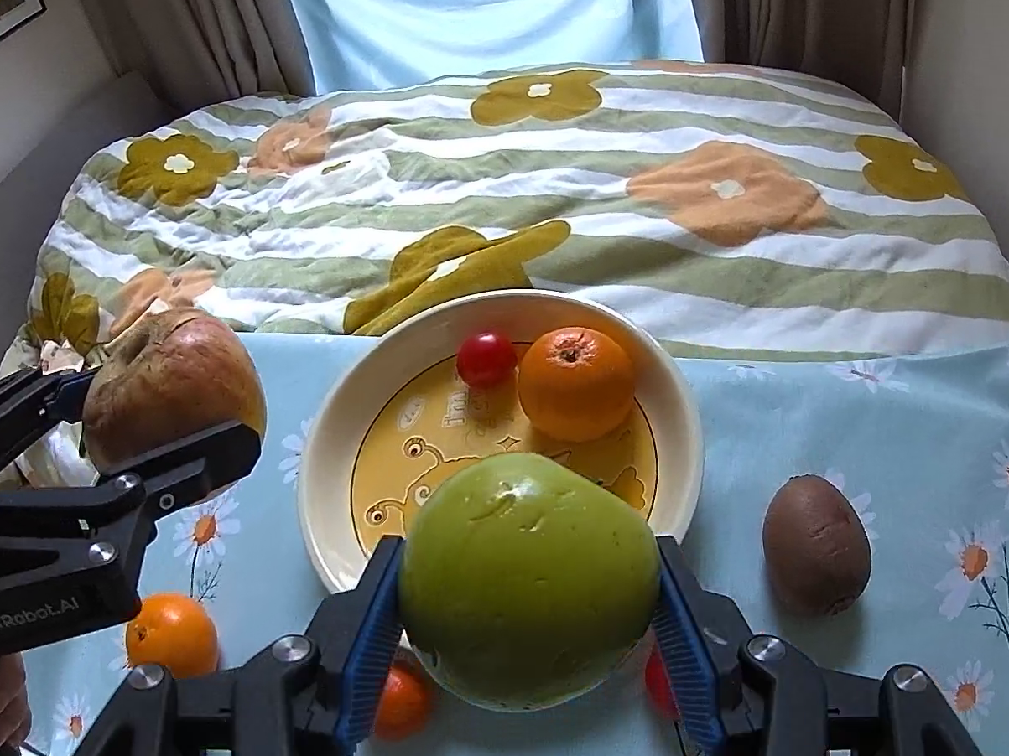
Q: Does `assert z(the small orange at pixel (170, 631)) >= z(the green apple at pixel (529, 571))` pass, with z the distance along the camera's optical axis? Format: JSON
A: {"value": "yes"}
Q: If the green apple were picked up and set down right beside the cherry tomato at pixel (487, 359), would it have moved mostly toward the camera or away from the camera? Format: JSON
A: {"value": "away from the camera"}
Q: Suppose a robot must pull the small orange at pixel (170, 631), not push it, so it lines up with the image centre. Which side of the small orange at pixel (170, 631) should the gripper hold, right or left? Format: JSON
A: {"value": "right"}
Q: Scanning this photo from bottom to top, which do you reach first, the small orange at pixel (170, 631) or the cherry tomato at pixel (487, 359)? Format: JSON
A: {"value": "the small orange"}
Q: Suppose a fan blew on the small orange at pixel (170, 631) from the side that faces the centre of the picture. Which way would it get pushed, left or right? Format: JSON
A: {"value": "left"}
